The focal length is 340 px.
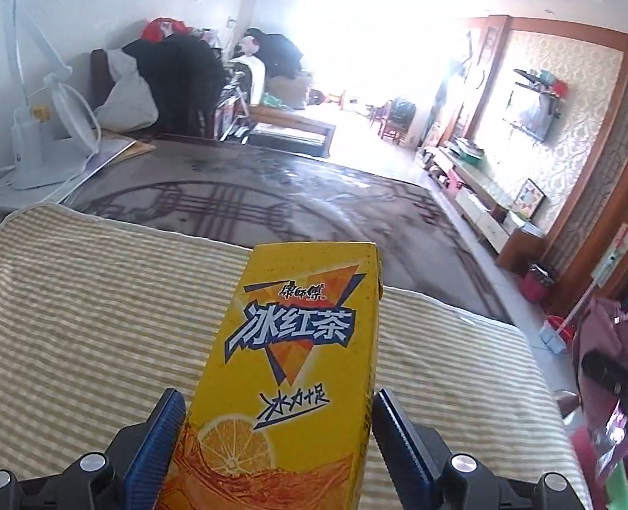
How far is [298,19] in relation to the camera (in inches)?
120.86

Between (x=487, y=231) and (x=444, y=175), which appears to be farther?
(x=444, y=175)

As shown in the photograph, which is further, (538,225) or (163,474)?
(538,225)

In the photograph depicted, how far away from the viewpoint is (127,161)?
0.564m

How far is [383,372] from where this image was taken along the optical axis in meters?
0.317

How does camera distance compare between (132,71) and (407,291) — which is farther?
(132,71)

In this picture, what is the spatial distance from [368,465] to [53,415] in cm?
25.1

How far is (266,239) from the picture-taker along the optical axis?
17.85 inches

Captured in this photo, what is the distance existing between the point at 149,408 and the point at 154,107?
731 mm

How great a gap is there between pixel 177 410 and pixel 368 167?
138.12 inches

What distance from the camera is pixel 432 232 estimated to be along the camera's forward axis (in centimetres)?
63.1

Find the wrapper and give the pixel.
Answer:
(605, 347)

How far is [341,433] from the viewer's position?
84 mm

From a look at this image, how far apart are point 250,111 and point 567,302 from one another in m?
2.508

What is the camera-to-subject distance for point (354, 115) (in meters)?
5.110

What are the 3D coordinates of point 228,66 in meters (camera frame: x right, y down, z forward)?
(-0.438, -1.074, 1.681)

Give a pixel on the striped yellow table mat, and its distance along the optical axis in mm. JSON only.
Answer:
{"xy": [66, 336], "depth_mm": 242}

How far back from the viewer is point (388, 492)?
214 millimetres

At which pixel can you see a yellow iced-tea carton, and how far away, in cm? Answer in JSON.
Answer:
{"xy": [278, 409], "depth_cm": 9.1}

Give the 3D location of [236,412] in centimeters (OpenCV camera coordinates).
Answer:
(-2.2, 4.6, 9.2)

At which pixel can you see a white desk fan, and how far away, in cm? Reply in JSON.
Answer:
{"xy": [49, 130], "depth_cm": 43.4}
